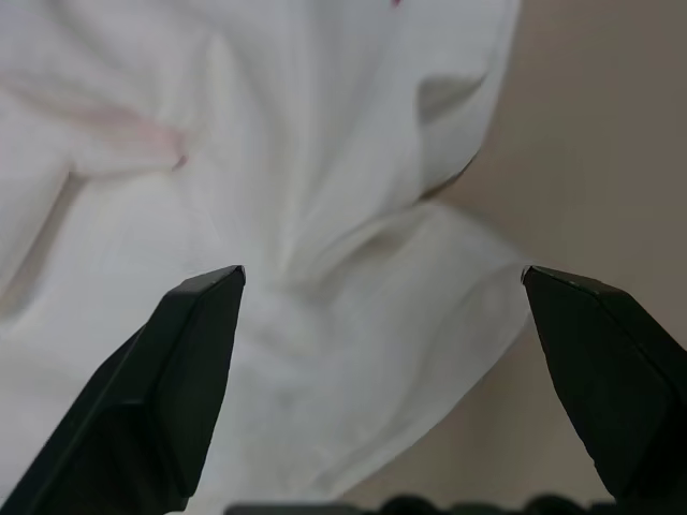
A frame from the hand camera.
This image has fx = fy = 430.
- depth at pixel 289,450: 0.16 metres.
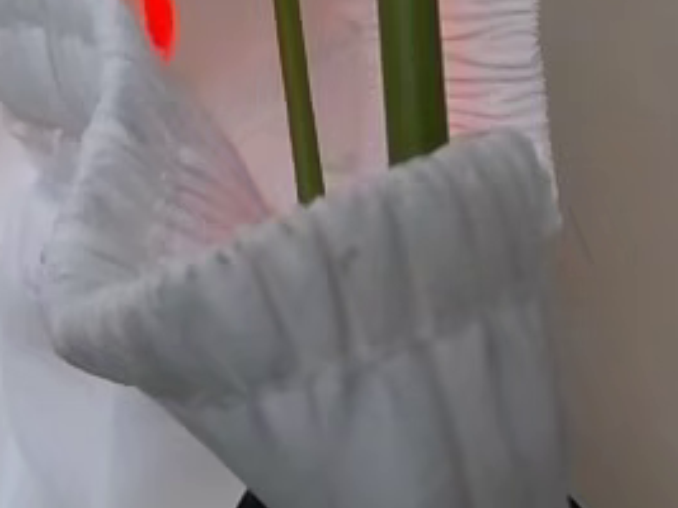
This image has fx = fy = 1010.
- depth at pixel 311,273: 0.06 metres.
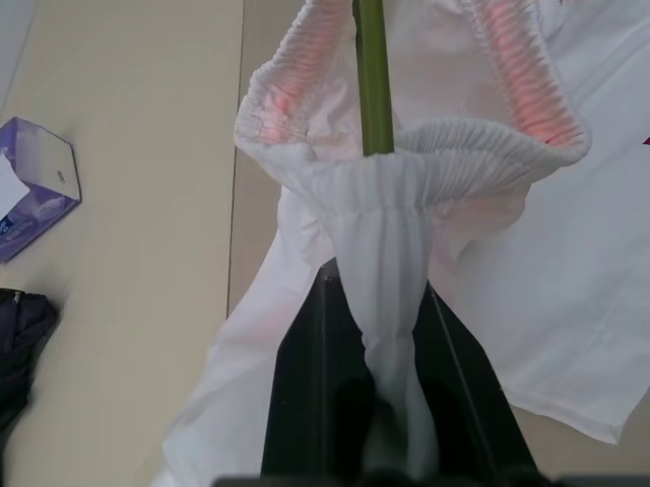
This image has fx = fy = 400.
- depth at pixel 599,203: 0.20 metres.
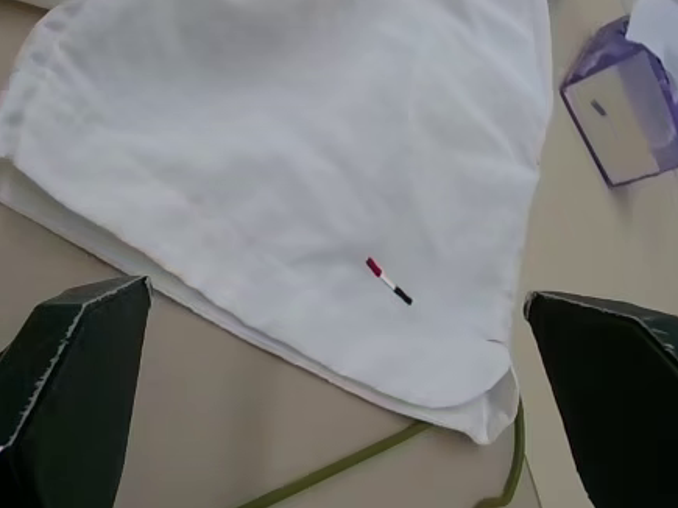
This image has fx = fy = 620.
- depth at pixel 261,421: 0.20 metres.
